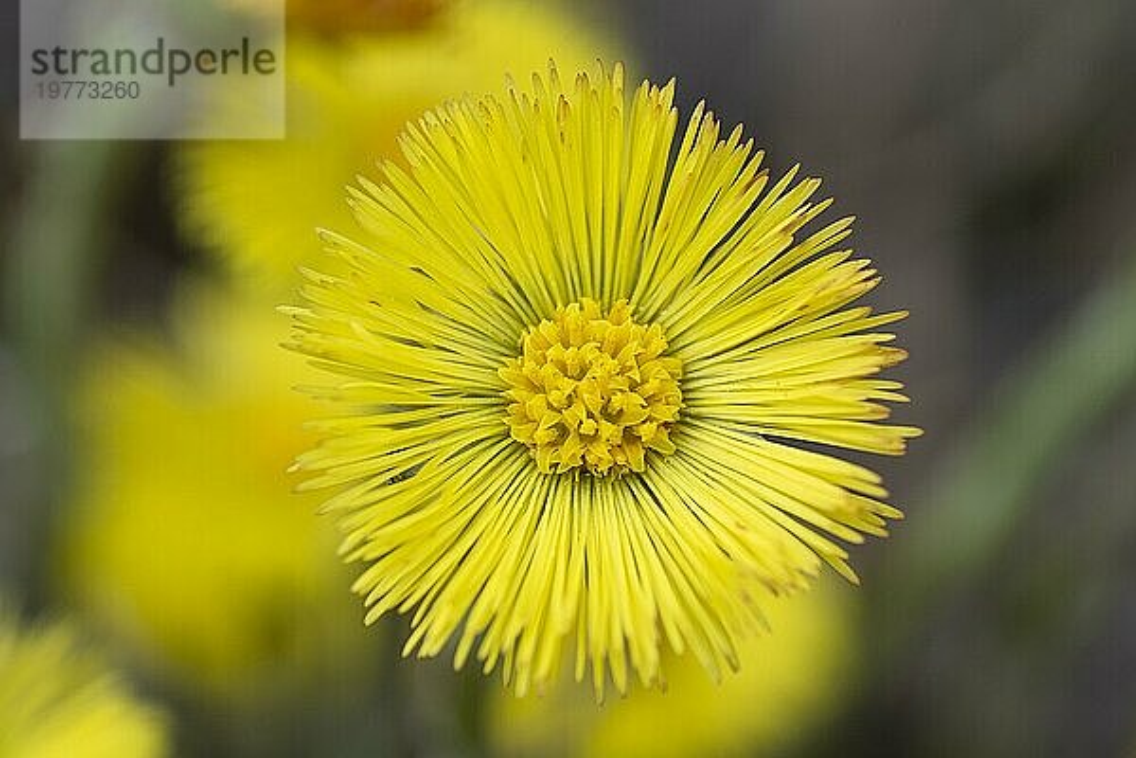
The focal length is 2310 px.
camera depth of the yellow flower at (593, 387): 10 cm
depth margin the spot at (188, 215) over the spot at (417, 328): 3 cm
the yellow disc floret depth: 10 cm
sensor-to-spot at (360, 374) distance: 9 cm
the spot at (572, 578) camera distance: 9 cm
